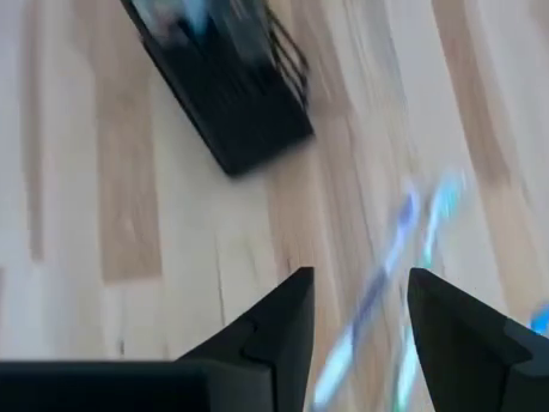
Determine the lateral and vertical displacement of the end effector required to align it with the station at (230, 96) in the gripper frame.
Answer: 8.9 centimeters to the left / 3.6 centimeters up
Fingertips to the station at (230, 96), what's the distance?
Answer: 25.6 centimeters
